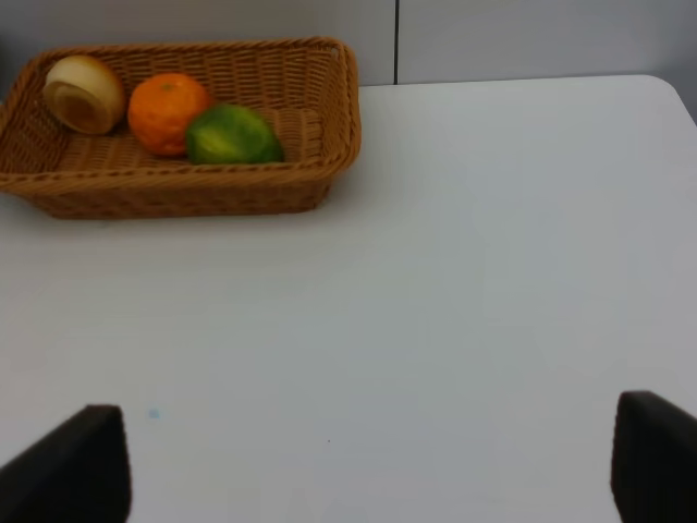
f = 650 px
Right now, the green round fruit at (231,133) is 16.5 in from the gripper tips.
